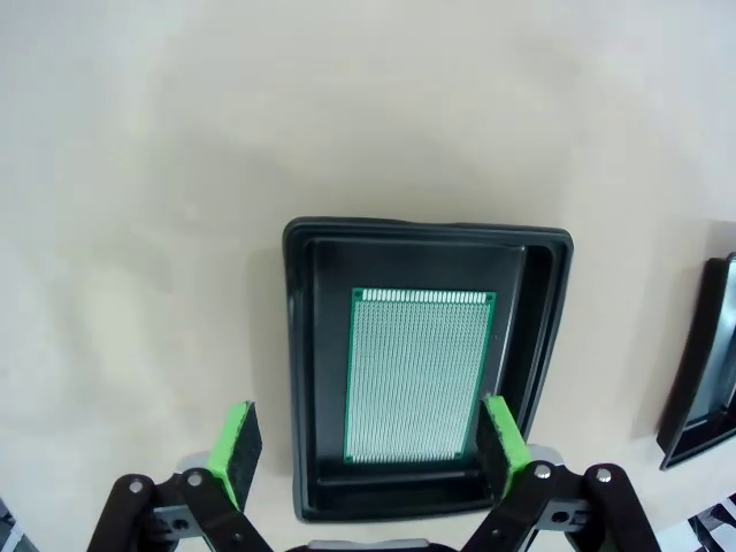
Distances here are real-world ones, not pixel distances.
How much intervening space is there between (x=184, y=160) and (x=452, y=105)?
0.446 feet

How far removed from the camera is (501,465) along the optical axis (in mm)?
108

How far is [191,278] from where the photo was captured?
0.206m

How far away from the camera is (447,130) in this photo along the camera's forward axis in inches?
7.63

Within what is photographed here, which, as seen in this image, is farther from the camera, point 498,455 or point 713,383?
point 713,383

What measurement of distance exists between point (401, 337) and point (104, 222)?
0.580 ft

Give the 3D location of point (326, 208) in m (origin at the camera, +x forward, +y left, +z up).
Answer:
(0.201, 0.021, 0.036)

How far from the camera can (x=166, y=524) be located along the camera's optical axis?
0.088 m

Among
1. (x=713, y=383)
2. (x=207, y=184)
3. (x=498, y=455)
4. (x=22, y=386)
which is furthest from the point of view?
(x=713, y=383)

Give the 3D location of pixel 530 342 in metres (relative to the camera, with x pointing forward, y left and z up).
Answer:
(0.213, -0.089, -0.033)

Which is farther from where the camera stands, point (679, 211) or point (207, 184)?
point (679, 211)

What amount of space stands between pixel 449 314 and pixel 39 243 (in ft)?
0.802

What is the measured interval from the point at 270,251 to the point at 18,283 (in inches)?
6.80

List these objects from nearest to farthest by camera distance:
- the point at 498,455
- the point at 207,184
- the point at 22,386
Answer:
the point at 498,455, the point at 207,184, the point at 22,386

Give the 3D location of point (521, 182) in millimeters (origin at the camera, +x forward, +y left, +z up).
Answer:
(205, -81, 52)

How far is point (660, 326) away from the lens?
24.7cm

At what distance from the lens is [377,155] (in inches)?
7.68

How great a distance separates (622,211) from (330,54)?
7.40 inches

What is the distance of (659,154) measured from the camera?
8.09 inches

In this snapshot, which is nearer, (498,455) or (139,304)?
(498,455)

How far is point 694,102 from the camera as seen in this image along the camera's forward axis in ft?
0.639

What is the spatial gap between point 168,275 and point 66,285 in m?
0.072

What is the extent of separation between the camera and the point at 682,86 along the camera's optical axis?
0.627ft
